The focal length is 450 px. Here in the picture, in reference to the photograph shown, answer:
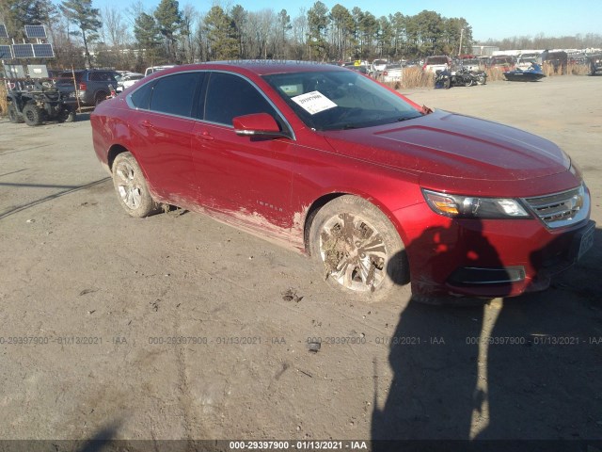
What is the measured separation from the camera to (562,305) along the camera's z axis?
3213mm

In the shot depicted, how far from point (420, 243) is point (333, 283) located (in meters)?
0.86

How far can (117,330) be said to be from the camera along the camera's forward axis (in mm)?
3104

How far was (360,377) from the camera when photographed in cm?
258

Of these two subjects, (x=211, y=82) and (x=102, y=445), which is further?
(x=211, y=82)

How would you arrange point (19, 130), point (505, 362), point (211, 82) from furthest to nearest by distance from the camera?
point (19, 130), point (211, 82), point (505, 362)

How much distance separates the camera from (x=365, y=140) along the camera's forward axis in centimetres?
314

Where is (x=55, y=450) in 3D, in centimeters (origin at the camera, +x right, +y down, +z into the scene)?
(-118, 108, 218)

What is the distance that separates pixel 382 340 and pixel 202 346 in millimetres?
1154

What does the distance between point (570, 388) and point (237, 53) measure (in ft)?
165

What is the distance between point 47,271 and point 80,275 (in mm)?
348

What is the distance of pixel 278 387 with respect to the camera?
8.30ft

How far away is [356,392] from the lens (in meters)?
2.47

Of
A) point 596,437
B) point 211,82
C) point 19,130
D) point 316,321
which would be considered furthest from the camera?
point 19,130

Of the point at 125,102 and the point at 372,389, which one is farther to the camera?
the point at 125,102

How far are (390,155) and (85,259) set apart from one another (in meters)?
3.00

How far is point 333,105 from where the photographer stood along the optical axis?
3.66 metres

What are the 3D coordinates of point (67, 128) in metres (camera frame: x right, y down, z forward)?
(-7.49, -3.12, 14.52)

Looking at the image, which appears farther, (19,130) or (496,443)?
(19,130)

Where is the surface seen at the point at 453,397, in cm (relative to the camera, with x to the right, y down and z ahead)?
(81, 91, 240)

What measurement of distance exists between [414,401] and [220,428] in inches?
39.8

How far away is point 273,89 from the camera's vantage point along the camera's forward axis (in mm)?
3588

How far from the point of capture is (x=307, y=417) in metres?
2.31
